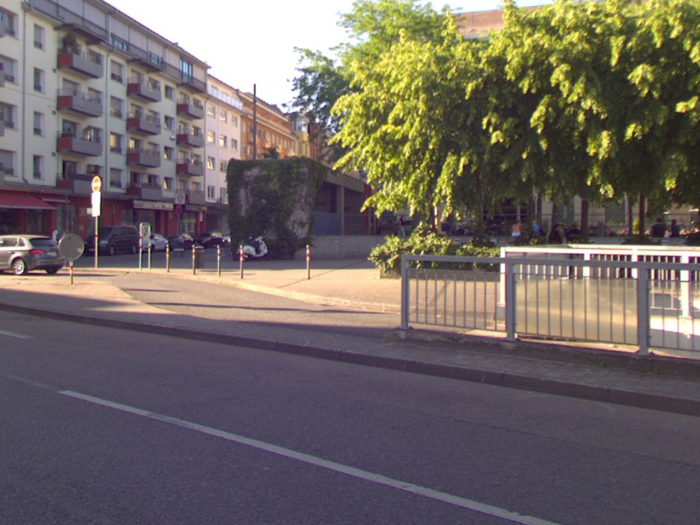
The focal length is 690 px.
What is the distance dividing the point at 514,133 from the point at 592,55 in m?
2.81

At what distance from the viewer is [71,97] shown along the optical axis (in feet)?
146

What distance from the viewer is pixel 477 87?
18.9 m

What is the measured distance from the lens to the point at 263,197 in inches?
1371

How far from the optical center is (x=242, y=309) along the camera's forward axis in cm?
1296

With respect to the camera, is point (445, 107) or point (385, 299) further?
point (445, 107)

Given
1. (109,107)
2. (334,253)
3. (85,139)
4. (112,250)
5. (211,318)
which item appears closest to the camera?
(211,318)

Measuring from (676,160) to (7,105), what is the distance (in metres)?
37.3

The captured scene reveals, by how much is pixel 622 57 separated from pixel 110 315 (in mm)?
13640

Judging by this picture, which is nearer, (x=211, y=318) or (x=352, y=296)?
(x=211, y=318)

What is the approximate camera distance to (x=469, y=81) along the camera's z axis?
19.2 metres

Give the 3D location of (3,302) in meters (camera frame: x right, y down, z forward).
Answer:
(-6.77, 0.79, 12.94)

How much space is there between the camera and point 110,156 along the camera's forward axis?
5221 cm

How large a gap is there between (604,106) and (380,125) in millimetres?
5718

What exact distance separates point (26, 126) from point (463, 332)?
3902 cm

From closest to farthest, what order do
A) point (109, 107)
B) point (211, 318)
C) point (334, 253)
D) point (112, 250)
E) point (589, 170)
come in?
point (211, 318) < point (589, 170) < point (334, 253) < point (112, 250) < point (109, 107)

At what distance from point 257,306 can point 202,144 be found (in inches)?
2244

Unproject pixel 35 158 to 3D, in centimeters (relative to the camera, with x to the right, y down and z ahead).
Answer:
(-2085, -667, 4359)

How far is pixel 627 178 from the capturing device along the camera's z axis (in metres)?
19.4

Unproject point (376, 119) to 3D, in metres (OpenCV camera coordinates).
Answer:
(0.73, -3.96, 19.73)

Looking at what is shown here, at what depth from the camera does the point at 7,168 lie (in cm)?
4017

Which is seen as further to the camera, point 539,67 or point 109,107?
point 109,107

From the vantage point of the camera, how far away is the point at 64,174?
4963cm
